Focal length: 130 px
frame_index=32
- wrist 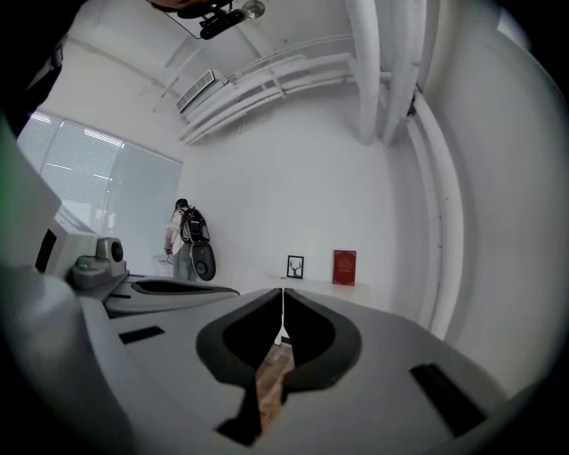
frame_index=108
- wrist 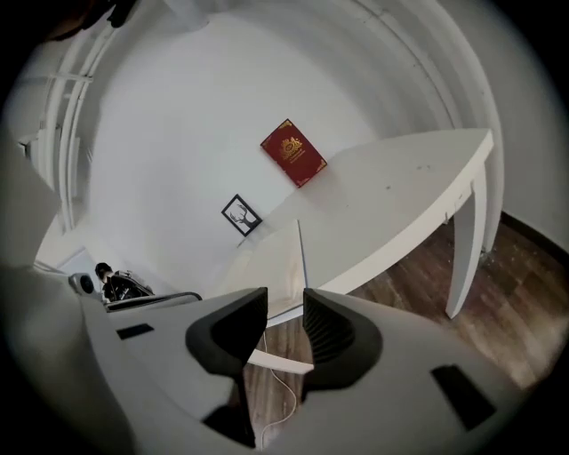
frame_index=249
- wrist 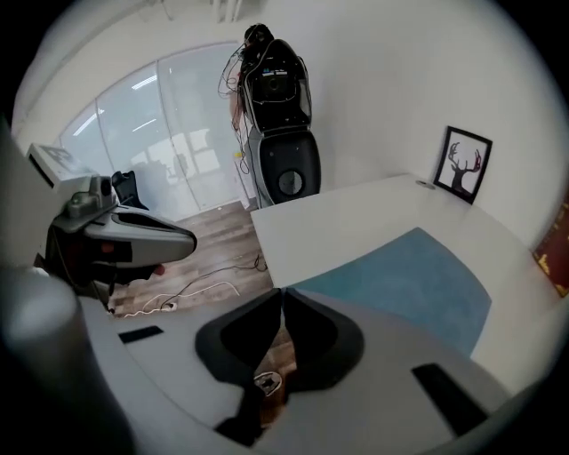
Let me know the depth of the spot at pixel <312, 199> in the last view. Maybe 1 foot.
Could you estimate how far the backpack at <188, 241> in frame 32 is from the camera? Its depth is about 4 feet.
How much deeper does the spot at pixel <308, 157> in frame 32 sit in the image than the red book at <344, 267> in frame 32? 1 foot behind.
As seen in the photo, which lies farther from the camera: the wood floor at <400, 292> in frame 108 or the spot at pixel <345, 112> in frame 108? The wood floor at <400, 292> in frame 108 sits farther back.
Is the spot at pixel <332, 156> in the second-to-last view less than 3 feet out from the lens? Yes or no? Yes.
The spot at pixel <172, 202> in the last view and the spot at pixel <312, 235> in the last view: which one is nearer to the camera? Looks like the spot at pixel <312, 235> in the last view.
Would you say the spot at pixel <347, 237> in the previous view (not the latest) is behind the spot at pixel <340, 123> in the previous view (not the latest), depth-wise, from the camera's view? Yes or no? No.
